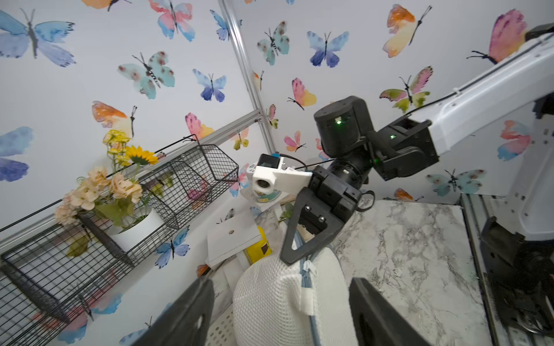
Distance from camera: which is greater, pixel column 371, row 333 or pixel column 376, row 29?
Pixel column 376, row 29
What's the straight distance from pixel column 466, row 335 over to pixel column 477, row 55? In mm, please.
616 mm
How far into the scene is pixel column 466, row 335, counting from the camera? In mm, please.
378 mm
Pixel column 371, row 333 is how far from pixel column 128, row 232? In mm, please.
458 mm
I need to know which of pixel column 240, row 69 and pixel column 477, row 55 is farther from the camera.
Pixel column 240, row 69
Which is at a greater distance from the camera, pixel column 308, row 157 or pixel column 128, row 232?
Pixel column 308, row 157
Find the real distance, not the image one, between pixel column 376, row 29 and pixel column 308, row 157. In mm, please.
493 mm
